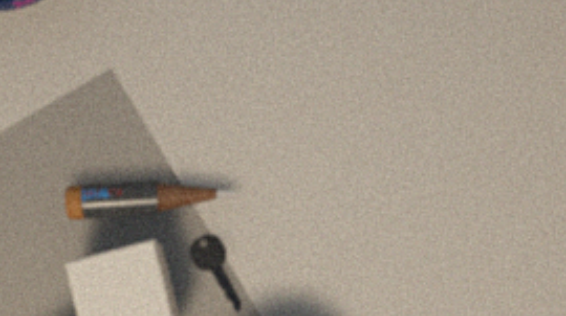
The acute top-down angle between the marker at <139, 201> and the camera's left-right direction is 4°.
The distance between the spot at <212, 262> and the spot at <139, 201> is 5 centimetres.
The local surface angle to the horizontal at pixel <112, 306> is 0°.
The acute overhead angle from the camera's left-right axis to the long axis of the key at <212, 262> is 62°.
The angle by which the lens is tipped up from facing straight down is 10°.
